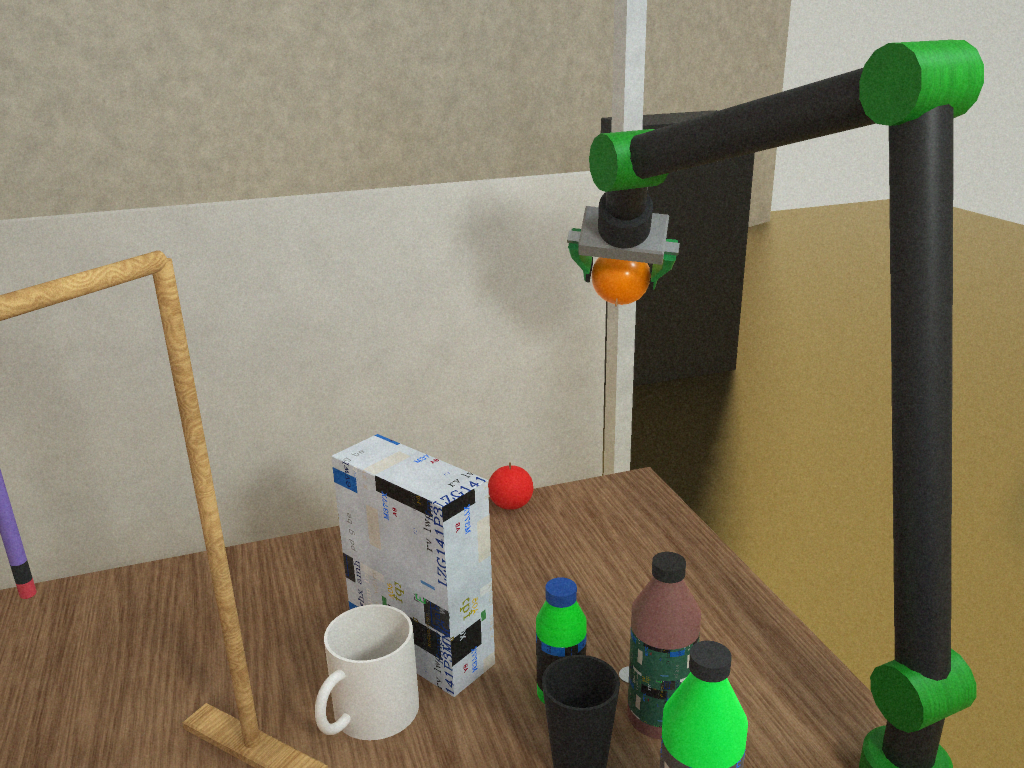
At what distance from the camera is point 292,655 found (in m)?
0.94

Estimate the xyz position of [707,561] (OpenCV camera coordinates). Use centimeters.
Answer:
(24.4, 22.2, 108.5)

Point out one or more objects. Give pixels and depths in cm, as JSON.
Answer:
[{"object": "box", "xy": [420, 552], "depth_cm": 83.6}, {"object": "mug", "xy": [373, 684], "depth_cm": 80.6}]

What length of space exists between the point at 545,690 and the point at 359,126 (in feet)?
10.63

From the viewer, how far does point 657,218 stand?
0.97m

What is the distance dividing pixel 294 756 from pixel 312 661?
142 millimetres

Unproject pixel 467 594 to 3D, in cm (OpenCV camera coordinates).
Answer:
(-4.4, 20.7, 85.4)

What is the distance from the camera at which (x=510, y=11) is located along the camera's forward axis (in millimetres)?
3955

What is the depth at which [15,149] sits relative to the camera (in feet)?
9.28

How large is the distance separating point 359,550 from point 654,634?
320 mm

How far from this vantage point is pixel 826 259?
4.96 metres

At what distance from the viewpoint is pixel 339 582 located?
1062mm

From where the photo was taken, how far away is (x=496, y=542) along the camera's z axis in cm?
113.3

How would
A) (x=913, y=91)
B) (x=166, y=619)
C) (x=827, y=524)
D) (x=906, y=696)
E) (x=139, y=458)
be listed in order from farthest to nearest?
(x=827, y=524), (x=139, y=458), (x=166, y=619), (x=906, y=696), (x=913, y=91)

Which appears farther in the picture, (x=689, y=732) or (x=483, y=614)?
(x=483, y=614)

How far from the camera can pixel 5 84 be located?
2.76 metres

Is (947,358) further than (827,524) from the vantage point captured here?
No

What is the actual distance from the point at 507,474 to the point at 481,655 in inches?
12.79
